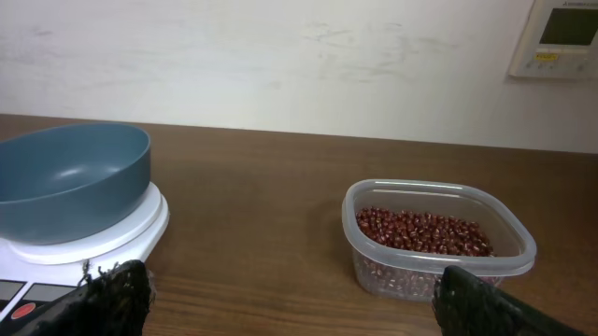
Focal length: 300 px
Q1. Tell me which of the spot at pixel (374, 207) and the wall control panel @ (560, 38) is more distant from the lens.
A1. The wall control panel @ (560, 38).

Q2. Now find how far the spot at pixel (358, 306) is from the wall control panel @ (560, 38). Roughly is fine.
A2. 56 cm.

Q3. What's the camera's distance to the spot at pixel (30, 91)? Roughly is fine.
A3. 64 cm.

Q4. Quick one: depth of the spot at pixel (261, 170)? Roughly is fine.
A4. 49 cm.

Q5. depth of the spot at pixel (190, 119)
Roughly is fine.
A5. 64 cm.

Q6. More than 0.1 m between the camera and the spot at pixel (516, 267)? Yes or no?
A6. Yes.

